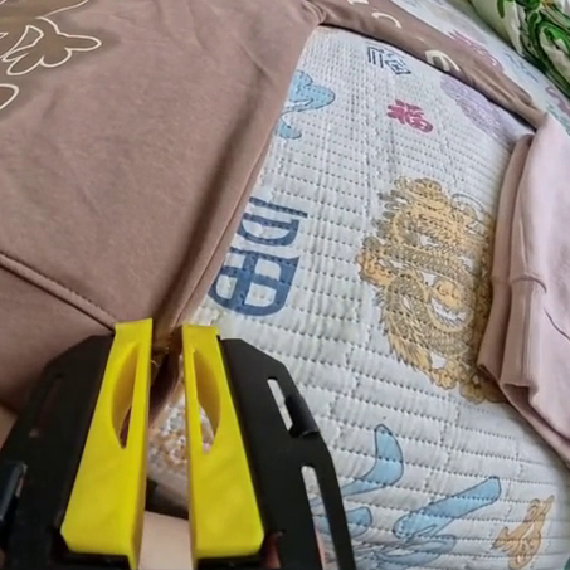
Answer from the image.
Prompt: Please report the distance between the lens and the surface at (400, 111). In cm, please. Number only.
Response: 43.2

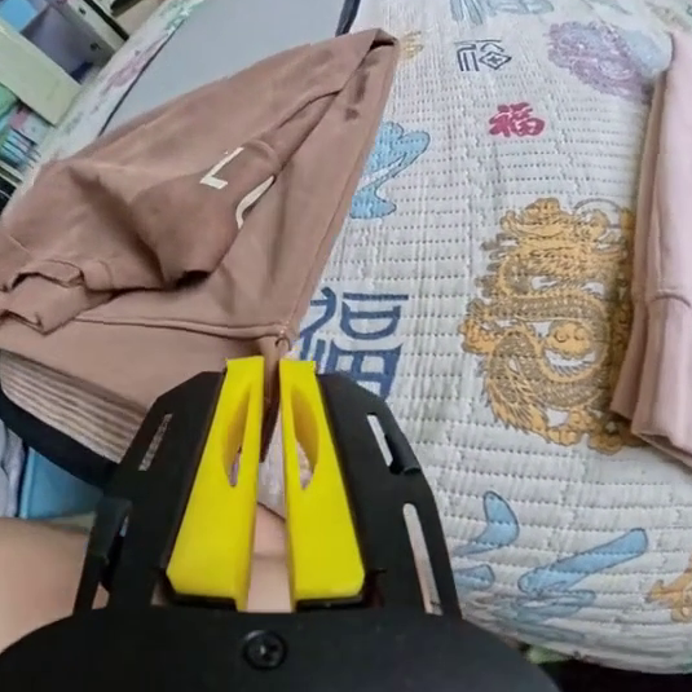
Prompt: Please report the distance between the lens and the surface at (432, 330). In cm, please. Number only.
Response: 30.8

